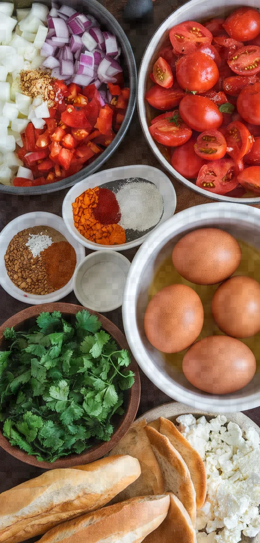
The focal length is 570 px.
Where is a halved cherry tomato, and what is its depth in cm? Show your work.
Pixel: (188, 36)
Opposite edges: (170, 40), (210, 33)
Span in pixels = sqrt((210 - 170)^2 + (40 - 33)^2) = 41 px
Physical span ≈ 3.3 cm
Depth = focal length * physical span / span in pixels = 570 * 3.3 / 41 = 45.9 cm
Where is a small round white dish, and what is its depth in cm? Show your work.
Pixel: (111, 177)
Opposite edges: (64, 218), (170, 181)
Span in pixels = sqrt((170 - 64)^2 + (218 - 181)^2) = 112 px
Physical span ≈ 10.2 cm
Depth = focal length * physical span / span in pixels = 570 * 10.2 / 112 = 51.9 cm
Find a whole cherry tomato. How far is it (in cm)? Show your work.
Pixel: (200, 113)
Opposite edges: (180, 101), (220, 125)
Span in pixels = sqrt((220 - 180)^2 + (125 - 101)^2) = 47 px
Physical span ≈ 3.7 cm
Depth = focal length * physical span / span in pixels = 570 * 3.7 / 47 = 44.9 cm
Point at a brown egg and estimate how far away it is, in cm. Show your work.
Pixel: (219, 365)
Opposite edges: (182, 364), (255, 365)
Span in pixels = sqrt((255 - 182)^2 + (365 - 364)^2) = 73 px
Physical span ≈ 5.5 cm
Depth = focal length * physical span / span in pixels = 570 * 5.5 / 73 = 42.9 cm
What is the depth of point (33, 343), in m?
0.463
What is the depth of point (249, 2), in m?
0.462
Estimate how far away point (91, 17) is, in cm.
49.6
